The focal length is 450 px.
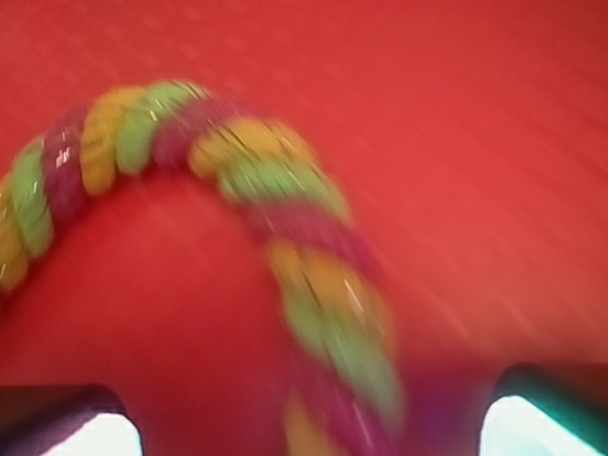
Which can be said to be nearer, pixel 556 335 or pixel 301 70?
pixel 556 335

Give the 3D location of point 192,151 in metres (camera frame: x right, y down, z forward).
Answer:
(-0.023, -0.016, 0.093)

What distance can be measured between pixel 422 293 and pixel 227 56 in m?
0.07

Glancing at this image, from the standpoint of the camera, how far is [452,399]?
0.08 meters

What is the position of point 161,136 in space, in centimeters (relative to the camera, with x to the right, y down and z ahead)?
(-3.0, -1.9, 9.4)

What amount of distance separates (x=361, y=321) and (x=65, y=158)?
0.07m

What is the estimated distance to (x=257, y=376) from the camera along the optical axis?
0.278ft

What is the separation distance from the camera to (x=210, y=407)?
0.09 meters

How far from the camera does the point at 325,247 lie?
83 millimetres

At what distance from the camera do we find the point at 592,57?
0.09m

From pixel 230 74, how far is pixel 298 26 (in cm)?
2.0

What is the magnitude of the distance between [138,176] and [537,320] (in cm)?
8.7

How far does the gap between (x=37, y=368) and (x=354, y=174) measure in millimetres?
81

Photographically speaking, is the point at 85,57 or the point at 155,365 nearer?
the point at 155,365

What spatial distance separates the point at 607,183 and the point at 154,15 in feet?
0.37

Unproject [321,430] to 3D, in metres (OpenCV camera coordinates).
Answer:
(0.003, 0.034, 0.074)

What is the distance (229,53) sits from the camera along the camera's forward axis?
4.29 inches

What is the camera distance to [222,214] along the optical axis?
0.09m

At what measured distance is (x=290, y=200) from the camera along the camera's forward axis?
8.6cm

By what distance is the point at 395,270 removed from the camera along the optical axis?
3.47 inches

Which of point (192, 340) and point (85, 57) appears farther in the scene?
point (85, 57)
